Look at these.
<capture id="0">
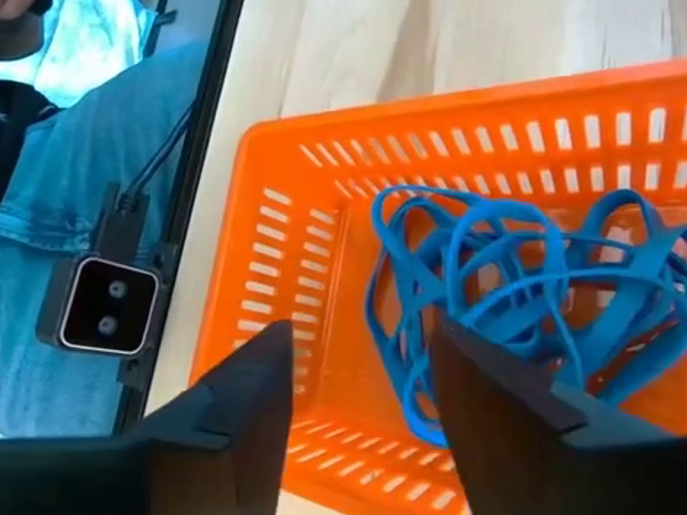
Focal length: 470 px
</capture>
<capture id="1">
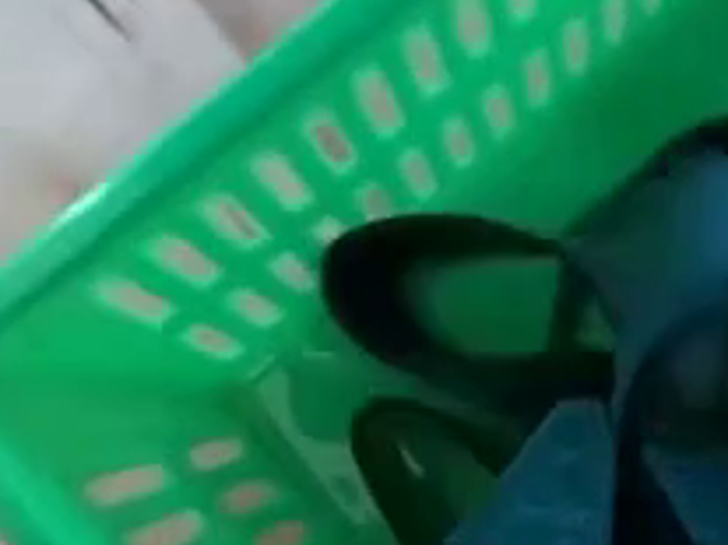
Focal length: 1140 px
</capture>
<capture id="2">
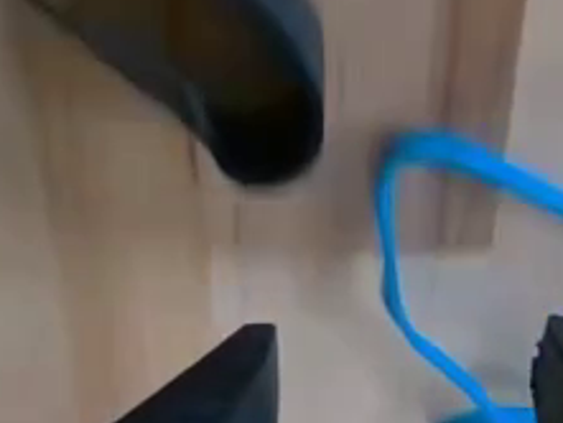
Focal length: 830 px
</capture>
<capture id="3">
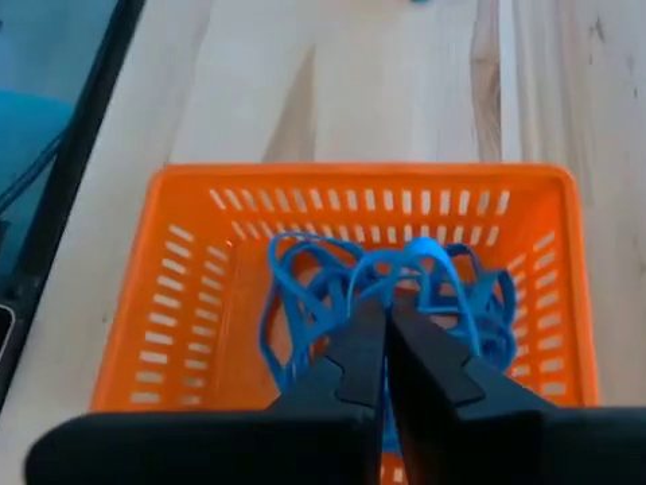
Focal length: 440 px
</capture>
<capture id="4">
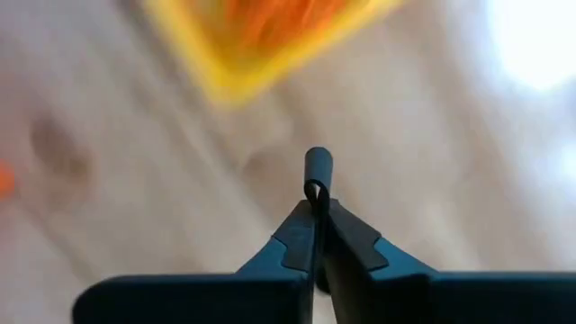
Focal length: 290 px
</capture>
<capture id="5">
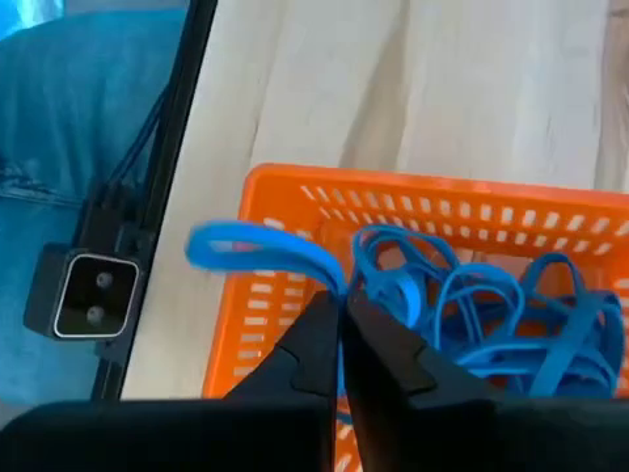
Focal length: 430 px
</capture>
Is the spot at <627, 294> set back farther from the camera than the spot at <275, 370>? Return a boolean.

True

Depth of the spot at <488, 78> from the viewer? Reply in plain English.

The camera is separated from the spot at <488, 78> by 20.0 cm.

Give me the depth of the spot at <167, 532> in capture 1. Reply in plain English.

The spot at <167, 532> in capture 1 sits 12.6 cm from the camera.

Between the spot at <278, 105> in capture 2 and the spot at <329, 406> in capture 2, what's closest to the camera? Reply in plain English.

Weighing the spot at <278, 105> in capture 2 against the spot at <329, 406> in capture 2 for camera distance, the nearer is the spot at <278, 105> in capture 2.

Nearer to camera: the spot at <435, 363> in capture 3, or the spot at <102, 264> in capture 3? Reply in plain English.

Of the spot at <435, 363> in capture 3 and the spot at <102, 264> in capture 3, the lower depth value goes to the spot at <435, 363> in capture 3.

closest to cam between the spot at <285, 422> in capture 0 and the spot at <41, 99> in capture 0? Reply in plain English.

Between the spot at <285, 422> in capture 0 and the spot at <41, 99> in capture 0, the one more in the foreground is the spot at <285, 422> in capture 0.

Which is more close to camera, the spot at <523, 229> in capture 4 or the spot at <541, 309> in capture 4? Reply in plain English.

In the depth comparison of the spot at <523, 229> in capture 4 and the spot at <541, 309> in capture 4, the closer one is the spot at <541, 309> in capture 4.

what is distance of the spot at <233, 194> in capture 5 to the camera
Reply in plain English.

From the look of it, the spot at <233, 194> in capture 5 is 23.5 cm from the camera.

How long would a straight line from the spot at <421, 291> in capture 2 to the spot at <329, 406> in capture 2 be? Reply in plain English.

Straight-line distance, the spot at <421, 291> in capture 2 to the spot at <329, 406> in capture 2: 2.8 cm.

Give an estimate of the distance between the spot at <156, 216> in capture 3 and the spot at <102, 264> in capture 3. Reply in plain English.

The 3D distance between the spot at <156, 216> in capture 3 and the spot at <102, 264> in capture 3 comes to 8.2 cm.

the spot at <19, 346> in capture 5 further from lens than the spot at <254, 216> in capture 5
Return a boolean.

True

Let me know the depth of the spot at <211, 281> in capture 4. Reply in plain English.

Seen from the camera, the spot at <211, 281> in capture 4 lies at a depth of 3.4 cm.

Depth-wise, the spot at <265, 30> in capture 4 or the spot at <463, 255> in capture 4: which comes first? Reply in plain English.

Looking at the spot at <265, 30> in capture 4 and the spot at <463, 255> in capture 4, what sits nearer the lens is the spot at <265, 30> in capture 4.

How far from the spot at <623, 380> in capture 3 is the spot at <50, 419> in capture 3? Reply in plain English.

From the spot at <50, 419> in capture 3 to the spot at <623, 380> in capture 3 it is 24.7 cm.

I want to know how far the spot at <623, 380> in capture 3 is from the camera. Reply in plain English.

The camera's distance to the spot at <623, 380> in capture 3 comes out to 16.3 cm.

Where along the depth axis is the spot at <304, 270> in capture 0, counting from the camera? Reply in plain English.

From the look of it, the spot at <304, 270> in capture 0 is 18.9 cm from the camera.

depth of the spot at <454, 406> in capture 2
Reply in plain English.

The z-distance from the camera to the spot at <454, 406> in capture 2 is 14.2 cm.

